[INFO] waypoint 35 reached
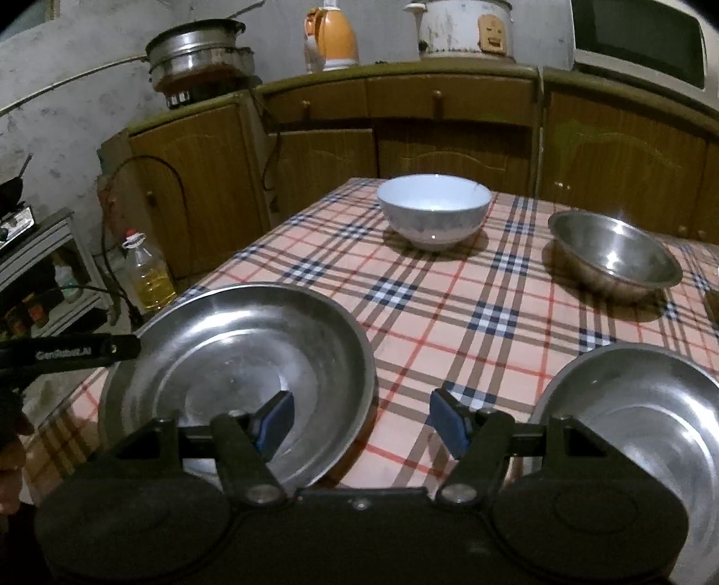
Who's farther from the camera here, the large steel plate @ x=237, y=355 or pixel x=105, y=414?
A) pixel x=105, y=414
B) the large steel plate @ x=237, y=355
B
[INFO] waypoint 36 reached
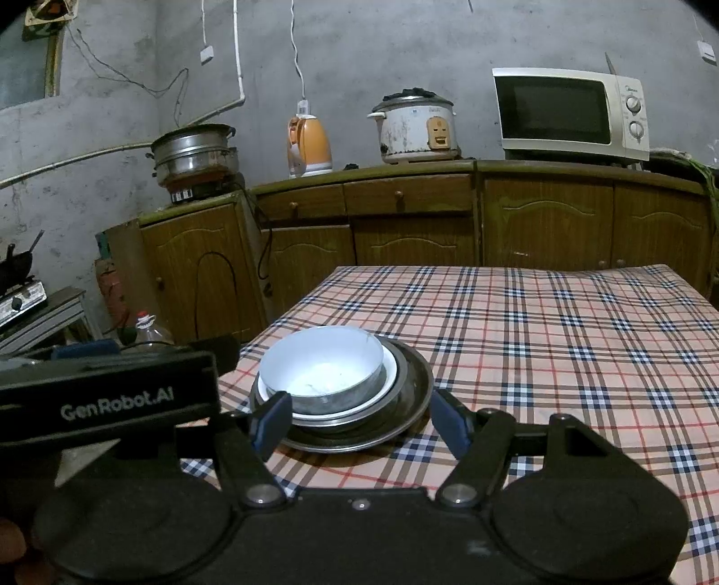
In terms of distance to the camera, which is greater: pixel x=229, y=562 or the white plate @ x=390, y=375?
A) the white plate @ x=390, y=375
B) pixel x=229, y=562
A
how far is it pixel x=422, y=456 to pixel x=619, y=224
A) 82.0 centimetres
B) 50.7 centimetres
A
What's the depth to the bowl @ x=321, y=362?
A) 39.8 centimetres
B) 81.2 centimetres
A
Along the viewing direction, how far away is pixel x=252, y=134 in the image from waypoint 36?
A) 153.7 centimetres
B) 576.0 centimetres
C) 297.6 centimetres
A
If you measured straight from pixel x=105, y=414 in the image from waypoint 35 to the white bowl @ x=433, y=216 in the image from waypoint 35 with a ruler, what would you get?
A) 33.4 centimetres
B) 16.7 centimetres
A
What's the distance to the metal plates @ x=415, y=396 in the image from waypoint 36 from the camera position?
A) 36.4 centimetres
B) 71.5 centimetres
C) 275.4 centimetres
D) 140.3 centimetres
A
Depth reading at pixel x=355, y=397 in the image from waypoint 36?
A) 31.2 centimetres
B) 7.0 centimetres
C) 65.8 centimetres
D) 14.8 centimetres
A
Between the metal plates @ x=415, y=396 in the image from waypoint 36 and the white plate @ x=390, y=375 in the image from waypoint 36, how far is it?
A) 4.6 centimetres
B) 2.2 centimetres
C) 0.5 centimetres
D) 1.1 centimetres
A
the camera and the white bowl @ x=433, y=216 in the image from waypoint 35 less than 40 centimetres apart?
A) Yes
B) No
A
